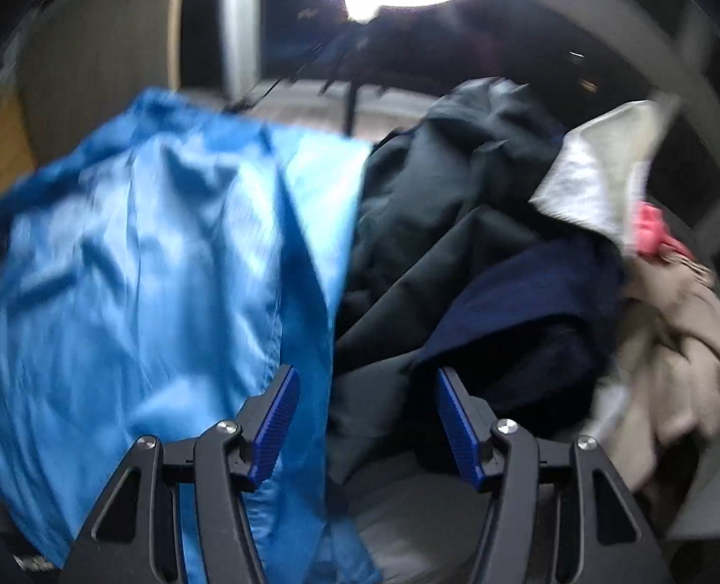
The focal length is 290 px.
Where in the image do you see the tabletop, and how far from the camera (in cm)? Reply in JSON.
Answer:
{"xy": [412, 524], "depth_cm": 13.1}

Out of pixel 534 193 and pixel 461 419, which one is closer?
pixel 461 419

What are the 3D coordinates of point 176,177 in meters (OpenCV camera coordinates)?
(-0.213, -0.133, 0.270)

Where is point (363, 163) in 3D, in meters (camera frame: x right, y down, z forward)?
(0.003, -0.111, 0.234)

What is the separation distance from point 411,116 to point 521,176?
0.372 m

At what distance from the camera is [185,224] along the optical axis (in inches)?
9.33

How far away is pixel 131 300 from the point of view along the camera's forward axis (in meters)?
0.194

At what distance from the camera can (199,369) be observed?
0.177 meters

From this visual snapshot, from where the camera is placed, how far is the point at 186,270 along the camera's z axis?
211 millimetres

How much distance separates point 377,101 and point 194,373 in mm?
478

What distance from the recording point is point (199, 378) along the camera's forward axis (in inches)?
6.84

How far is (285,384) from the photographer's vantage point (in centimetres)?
10.4

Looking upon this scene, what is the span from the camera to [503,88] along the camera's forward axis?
137mm

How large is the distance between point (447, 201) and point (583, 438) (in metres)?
0.126

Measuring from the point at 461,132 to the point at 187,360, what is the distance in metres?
0.234

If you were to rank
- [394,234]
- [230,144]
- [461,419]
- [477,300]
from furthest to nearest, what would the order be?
1. [230,144]
2. [394,234]
3. [477,300]
4. [461,419]

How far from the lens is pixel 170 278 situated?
207 millimetres

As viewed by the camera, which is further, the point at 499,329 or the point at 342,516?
the point at 342,516
